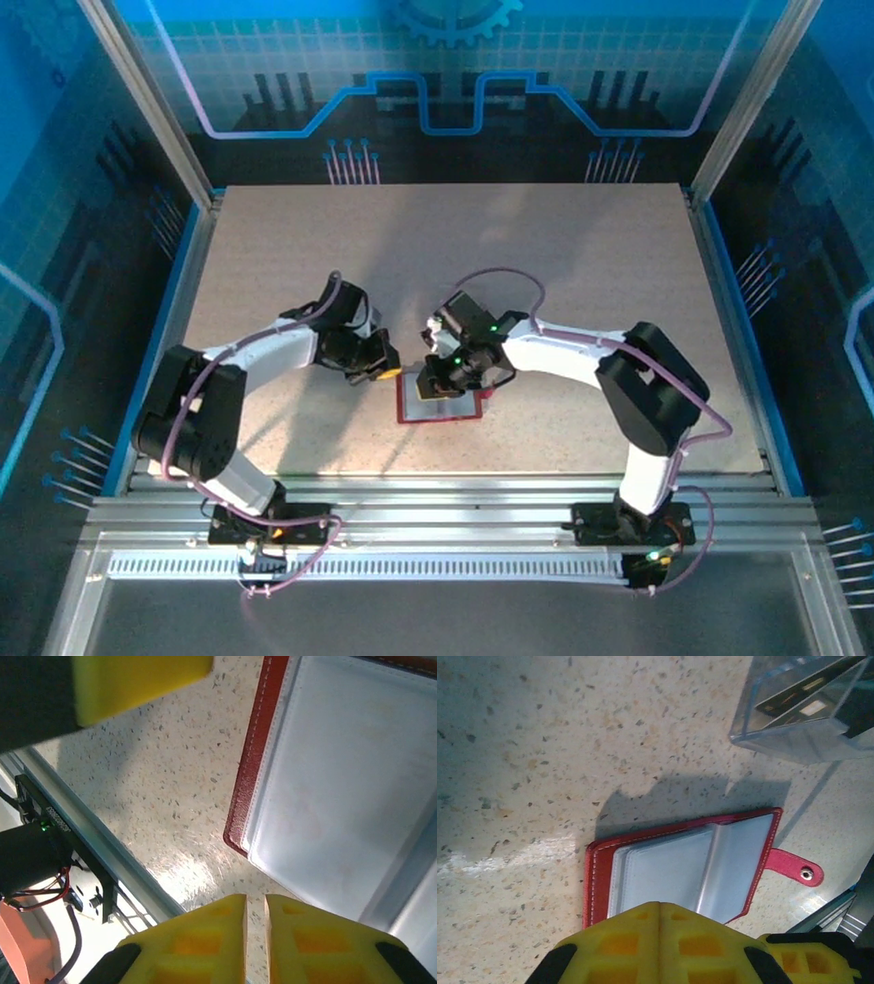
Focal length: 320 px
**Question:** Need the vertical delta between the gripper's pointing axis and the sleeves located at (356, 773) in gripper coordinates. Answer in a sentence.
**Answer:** The tool-frame vertical offset from the gripper line to the sleeves located at (356, 773) comes out to 3 centimeters up.

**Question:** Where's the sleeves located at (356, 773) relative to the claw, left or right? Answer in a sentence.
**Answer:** Aligning the TCP with the sleeves located at (356, 773) requires a shift to the right.

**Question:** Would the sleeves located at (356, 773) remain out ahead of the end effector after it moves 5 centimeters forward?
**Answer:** No.

